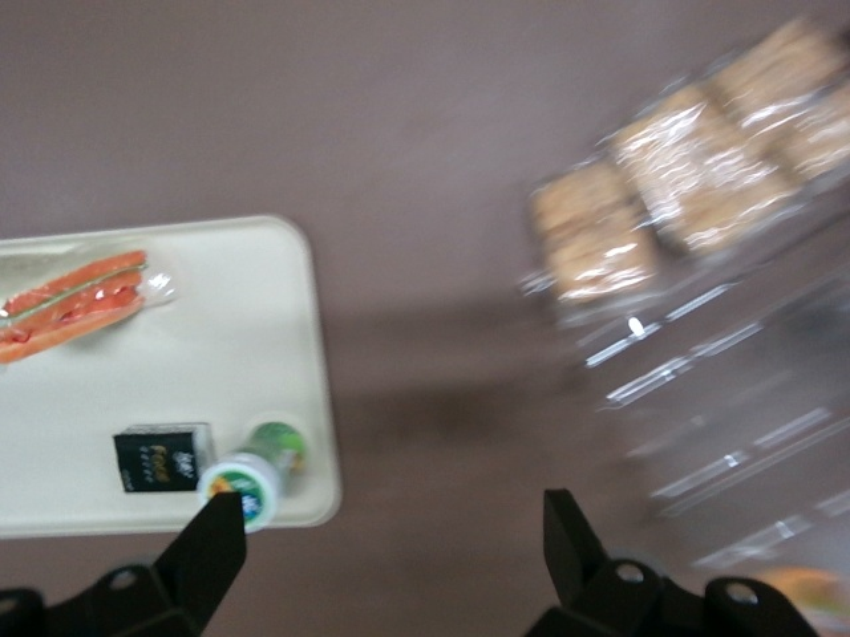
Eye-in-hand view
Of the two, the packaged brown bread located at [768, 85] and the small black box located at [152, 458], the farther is the small black box.
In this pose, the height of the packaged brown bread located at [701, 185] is 56 mm.
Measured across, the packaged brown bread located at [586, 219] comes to 67 mm.
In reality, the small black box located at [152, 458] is 76 mm wide.
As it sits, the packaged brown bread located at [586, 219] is 60 mm tall.
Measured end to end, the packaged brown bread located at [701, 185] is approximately 105 mm.
